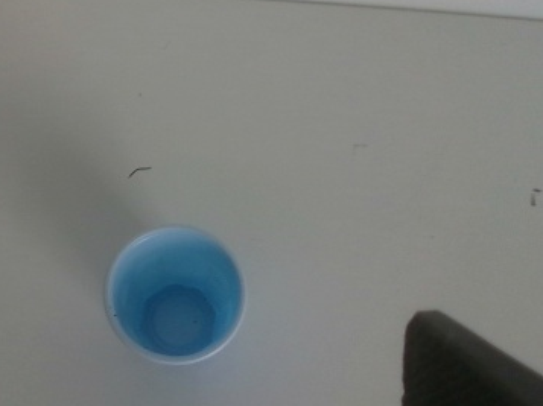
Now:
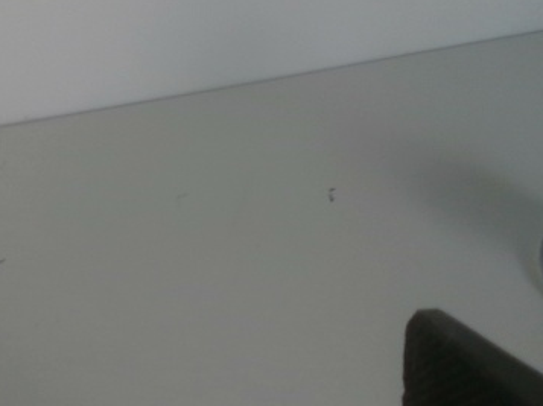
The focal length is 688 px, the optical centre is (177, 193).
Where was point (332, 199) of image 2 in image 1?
[533, 202]
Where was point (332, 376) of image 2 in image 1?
out of view
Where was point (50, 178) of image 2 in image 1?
[217, 78]
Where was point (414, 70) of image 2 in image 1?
out of view
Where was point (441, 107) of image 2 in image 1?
out of view
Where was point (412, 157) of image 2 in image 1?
out of view
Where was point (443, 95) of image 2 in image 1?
out of view
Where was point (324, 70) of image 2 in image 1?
out of view
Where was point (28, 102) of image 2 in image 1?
out of view
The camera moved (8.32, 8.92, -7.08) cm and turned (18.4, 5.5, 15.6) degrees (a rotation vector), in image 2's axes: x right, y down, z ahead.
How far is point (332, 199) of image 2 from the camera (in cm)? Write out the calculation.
Match in image 1: (533, 202)
Lens distortion: small
Without the rotation = (533, 202) rotated by (-18.4, -5.5, -15.6) degrees = (483, 334)
Shift in x = 483 - 332 = 151 px
Pixels from centre = 483 - 177 = 306 px
Depth = (focal length * move right - pixels from centre * move ahead) / shift = (688 * 8.32 - 306 * (-7.08)) / 151 = (5724.16 - (-2166.48)) / 151 = 7890.64 / 151 = 52.3 cm
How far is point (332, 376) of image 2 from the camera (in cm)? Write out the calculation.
Match in image 1: out of view, so can't triangulate
Depth by eye ≈ 43.1 cm
